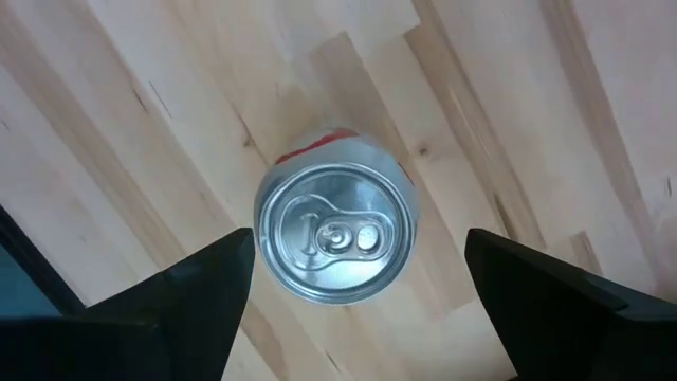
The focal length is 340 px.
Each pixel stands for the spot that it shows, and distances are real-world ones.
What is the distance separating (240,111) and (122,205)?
0.113 metres

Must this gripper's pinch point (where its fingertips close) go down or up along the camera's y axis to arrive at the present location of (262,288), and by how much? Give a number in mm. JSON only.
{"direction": "down", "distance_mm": 58}

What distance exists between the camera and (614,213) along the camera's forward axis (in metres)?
0.245

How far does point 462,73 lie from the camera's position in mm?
223

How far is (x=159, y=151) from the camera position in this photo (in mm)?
238

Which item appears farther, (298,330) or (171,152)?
(298,330)

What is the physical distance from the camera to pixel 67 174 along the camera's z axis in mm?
242

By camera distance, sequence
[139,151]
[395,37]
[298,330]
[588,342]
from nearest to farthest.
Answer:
[588,342] < [395,37] < [139,151] < [298,330]

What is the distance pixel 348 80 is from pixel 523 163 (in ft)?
0.436

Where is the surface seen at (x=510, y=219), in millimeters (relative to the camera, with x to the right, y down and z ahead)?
(125, 23, 247)

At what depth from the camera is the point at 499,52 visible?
219mm

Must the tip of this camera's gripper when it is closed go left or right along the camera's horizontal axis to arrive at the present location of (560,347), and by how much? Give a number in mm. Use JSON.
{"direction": "right", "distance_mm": 35}

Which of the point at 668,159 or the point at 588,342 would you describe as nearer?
the point at 588,342

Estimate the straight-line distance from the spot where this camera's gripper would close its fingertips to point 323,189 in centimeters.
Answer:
2.4

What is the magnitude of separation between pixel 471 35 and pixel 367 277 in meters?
0.175

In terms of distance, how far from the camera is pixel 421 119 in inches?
9.08

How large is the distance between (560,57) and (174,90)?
253mm

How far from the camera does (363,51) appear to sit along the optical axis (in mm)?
221

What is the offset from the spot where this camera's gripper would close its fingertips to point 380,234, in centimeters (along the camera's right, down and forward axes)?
(0.5, -0.2, 1.1)

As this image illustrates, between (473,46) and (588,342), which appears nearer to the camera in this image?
(588,342)

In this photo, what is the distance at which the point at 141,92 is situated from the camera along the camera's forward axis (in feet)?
0.749

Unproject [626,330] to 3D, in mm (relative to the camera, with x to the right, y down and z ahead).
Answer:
(47, 23, 55)

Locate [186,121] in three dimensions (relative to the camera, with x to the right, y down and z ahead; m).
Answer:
(-0.101, -0.045, 0.233)

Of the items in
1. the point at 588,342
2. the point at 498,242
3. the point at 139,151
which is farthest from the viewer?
the point at 139,151

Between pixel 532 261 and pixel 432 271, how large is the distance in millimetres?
187

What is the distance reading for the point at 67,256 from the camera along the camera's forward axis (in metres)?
0.258

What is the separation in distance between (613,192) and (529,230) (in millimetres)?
62
